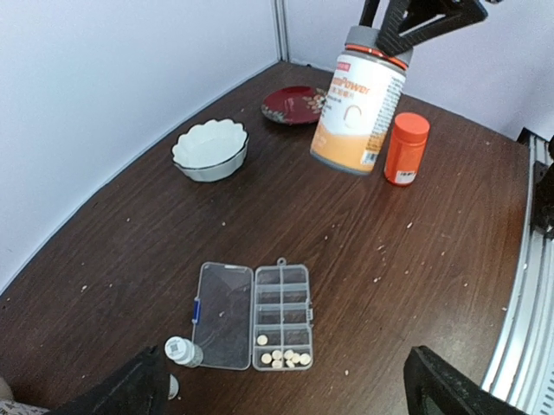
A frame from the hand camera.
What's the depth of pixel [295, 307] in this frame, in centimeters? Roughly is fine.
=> About 34 cm.
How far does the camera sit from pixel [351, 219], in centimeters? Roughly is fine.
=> About 41 cm.
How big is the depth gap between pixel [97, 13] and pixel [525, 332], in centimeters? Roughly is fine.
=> About 9 cm.
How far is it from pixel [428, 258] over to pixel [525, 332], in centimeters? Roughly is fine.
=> About 18 cm.
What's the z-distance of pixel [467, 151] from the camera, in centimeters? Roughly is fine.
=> About 48 cm.
